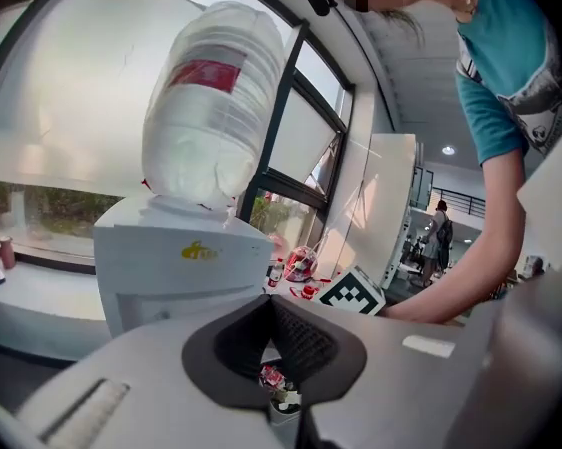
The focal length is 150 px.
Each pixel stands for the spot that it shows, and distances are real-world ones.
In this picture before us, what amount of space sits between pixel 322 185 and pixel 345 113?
0.866 metres

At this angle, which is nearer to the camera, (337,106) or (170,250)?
(170,250)

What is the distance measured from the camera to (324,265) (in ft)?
4.754

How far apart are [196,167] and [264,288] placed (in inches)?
33.66

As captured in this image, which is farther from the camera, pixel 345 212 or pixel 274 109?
pixel 345 212

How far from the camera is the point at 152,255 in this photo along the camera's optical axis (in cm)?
15.3

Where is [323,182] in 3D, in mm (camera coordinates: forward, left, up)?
(1476, -431, 422)

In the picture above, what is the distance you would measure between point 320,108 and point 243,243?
1369mm

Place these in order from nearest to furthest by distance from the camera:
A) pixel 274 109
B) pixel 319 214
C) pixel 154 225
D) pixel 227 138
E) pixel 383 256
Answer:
pixel 154 225, pixel 227 138, pixel 274 109, pixel 383 256, pixel 319 214

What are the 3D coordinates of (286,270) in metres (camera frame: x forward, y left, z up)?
(1.180, -0.047, -0.369)

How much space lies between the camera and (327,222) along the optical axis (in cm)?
148.1

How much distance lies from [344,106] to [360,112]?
0.212 m

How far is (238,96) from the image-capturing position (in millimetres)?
201

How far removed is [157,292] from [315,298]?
220 millimetres

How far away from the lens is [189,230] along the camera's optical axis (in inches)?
7.13

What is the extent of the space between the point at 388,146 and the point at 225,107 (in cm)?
147.6

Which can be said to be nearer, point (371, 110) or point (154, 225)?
point (154, 225)

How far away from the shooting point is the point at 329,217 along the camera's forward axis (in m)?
1.474

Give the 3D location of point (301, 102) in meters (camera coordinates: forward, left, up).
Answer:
(0.980, -0.173, 0.941)

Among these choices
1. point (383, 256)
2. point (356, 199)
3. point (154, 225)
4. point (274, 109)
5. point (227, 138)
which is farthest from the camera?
point (356, 199)

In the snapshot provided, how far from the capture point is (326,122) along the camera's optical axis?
1238 millimetres

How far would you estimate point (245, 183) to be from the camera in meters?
0.308

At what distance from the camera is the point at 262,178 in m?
0.879
